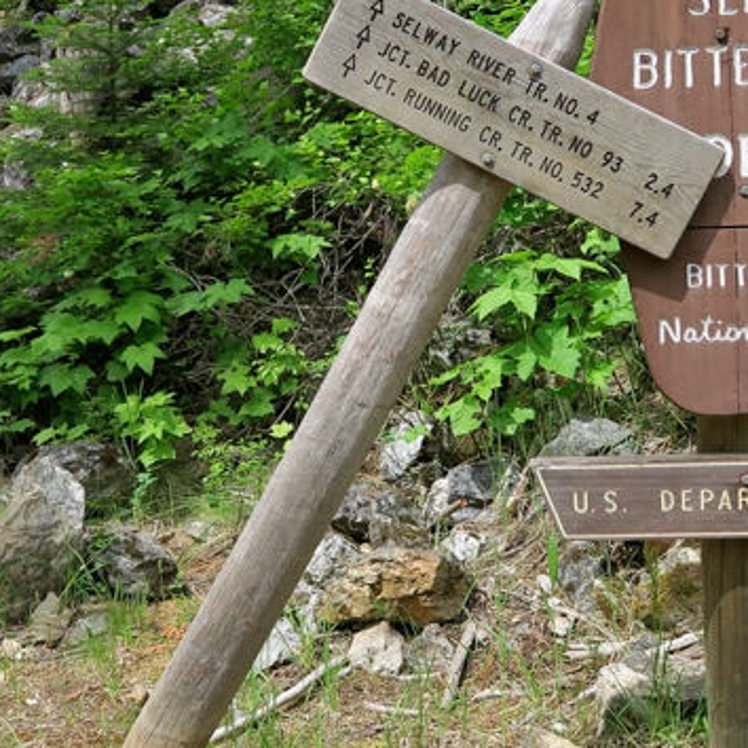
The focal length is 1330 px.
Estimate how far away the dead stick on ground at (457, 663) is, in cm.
425.0
